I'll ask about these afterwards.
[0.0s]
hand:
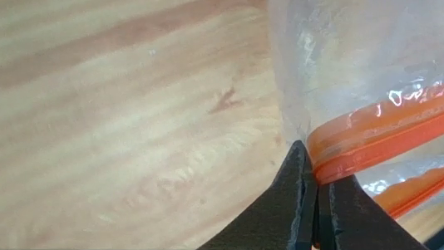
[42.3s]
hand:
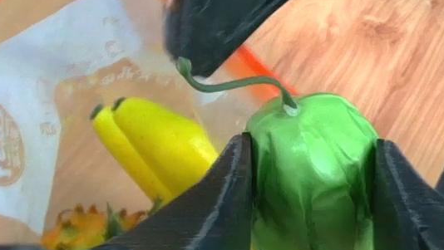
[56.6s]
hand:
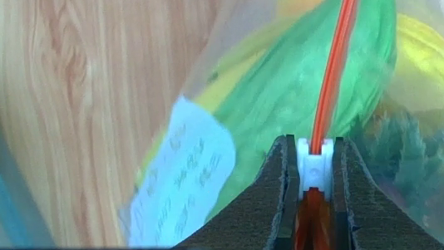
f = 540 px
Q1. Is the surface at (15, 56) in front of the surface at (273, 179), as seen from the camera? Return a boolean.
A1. False

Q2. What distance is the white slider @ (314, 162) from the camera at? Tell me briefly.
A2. Looks like 5.2 inches.

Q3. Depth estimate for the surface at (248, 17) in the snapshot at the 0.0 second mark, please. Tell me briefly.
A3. Estimated at 14.5 inches.

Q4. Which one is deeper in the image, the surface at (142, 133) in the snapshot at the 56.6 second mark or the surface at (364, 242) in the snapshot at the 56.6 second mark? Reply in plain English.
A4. Farther: the surface at (142, 133) in the snapshot at the 56.6 second mark

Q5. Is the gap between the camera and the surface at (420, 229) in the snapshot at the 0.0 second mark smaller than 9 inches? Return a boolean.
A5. False

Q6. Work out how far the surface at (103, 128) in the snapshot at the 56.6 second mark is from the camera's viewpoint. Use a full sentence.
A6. The surface at (103, 128) in the snapshot at the 56.6 second mark sits about 16.0 inches away.

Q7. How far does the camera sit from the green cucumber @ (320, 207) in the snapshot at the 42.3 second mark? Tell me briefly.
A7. 5.1 inches, roughly.

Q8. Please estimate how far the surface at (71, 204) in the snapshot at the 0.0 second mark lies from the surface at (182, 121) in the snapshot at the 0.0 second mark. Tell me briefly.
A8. Roughly 3.2 inches.

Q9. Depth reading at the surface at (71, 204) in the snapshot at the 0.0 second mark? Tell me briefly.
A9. About 13.3 inches.

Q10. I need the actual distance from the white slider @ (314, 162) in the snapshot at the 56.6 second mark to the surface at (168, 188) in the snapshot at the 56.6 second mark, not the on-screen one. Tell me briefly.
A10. I'd say 2.9 inches.

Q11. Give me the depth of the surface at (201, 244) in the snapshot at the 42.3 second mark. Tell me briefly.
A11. It's 3.2 inches away.

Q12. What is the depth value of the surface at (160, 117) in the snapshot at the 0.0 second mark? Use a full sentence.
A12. The surface at (160, 117) in the snapshot at the 0.0 second mark sits about 13.9 inches away.

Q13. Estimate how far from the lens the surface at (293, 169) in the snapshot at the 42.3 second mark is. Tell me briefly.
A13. It's about 5.1 inches away.

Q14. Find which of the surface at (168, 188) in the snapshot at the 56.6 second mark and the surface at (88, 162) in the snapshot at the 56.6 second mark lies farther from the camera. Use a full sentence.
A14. That would be the surface at (88, 162) in the snapshot at the 56.6 second mark.

